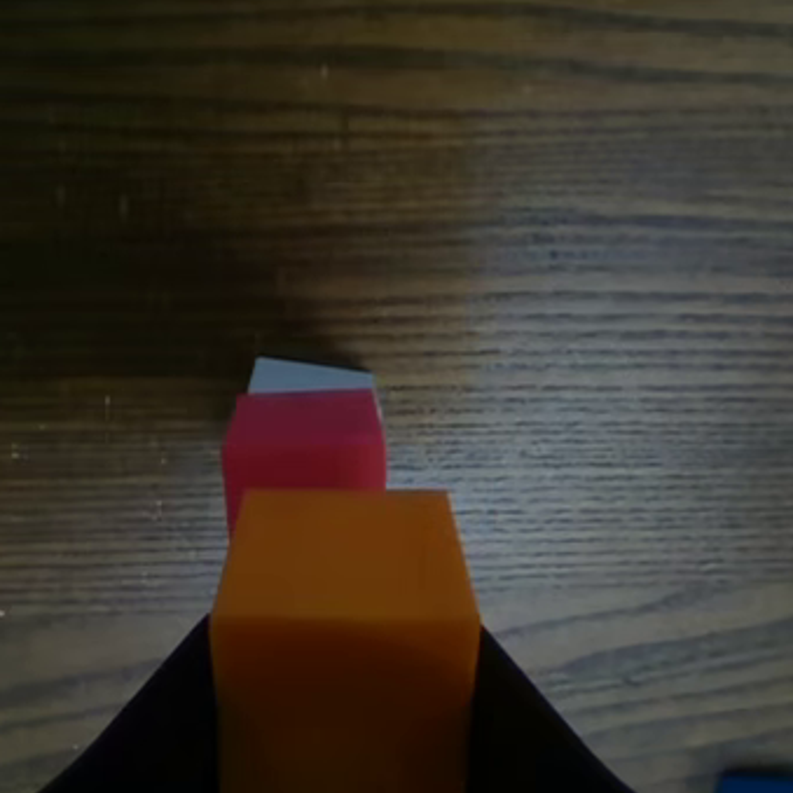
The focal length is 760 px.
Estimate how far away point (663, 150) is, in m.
0.158
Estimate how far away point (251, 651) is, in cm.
7.7
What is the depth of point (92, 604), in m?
0.181
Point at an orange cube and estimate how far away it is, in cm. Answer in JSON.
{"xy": [345, 609], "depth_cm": 7.7}
